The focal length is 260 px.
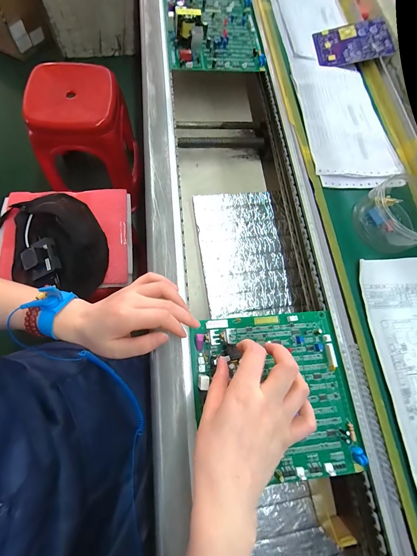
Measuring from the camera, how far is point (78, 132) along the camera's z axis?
2.398 feet

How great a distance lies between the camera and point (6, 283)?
30.4 centimetres

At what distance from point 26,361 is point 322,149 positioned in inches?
21.69

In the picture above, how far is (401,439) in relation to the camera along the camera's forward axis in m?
0.33

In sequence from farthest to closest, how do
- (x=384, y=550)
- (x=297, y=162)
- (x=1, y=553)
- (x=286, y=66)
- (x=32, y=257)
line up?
(x=32, y=257), (x=286, y=66), (x=297, y=162), (x=384, y=550), (x=1, y=553)

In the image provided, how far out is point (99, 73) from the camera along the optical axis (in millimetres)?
750

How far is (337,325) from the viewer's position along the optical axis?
1.175 feet

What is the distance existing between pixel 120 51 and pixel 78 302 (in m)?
1.69

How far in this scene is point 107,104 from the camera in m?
0.71

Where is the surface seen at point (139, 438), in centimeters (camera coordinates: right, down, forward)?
(-11.2, 24.6, 41.8)

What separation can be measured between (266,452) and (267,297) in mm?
264

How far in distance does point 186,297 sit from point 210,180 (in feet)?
0.96

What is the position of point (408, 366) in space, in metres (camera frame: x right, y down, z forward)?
(0.241, 0.103, 0.350)

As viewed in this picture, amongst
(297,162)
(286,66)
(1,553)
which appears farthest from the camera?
(286,66)

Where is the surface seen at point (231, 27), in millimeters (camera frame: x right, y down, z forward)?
(43, -504, 478)

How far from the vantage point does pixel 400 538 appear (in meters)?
0.30

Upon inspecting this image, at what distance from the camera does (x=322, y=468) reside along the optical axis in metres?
0.32

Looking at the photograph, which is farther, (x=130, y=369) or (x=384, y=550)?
(x=130, y=369)

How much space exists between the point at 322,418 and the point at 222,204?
14.14 inches

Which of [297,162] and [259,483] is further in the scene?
[297,162]

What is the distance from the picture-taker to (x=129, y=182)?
100.9 centimetres

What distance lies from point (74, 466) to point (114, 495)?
0.337 feet
